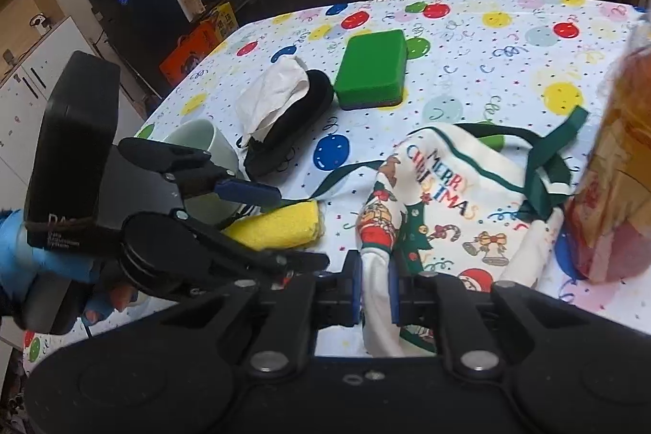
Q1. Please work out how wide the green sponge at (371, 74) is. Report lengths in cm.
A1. roughly 7.1cm

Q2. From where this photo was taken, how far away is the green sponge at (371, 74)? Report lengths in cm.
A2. Roughly 35.3cm.

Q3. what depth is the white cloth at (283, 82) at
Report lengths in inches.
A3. Looks like 13.0in.

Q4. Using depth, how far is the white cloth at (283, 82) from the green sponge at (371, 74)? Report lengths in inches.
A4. About 3.5in.

